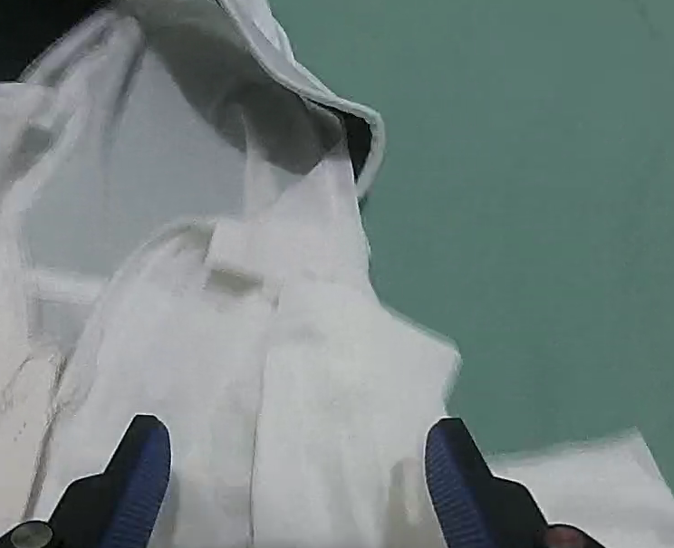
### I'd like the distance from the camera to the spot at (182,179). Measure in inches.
roughly 10.2 in

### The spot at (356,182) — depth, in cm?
roughly 27.7 cm

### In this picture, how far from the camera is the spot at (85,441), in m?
roughly 0.175 m

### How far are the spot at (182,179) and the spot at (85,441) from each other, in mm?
roughly 135 mm

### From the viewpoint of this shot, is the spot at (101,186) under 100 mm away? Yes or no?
no

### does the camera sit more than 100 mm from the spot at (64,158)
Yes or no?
yes

